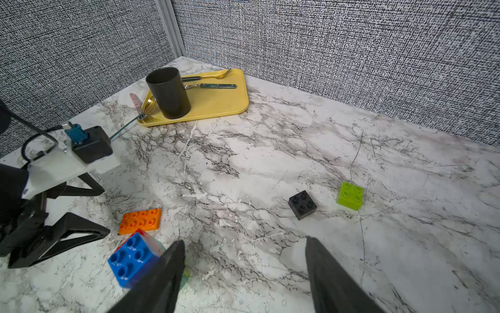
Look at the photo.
Input: What's the straight distance from the black mug at column 164, row 90 over to the yellow tray at column 212, row 102?
Output: 135 millimeters
Input: Give me the range from the camera to the black mug at column 164, row 90.
Output: 419 millimeters
Input: Depth estimate for the lime brick at column 349, row 197, please.
Output: 282 millimeters
Input: Determine the physical width of the black mug at column 164, row 90.
Output: 75 millimeters
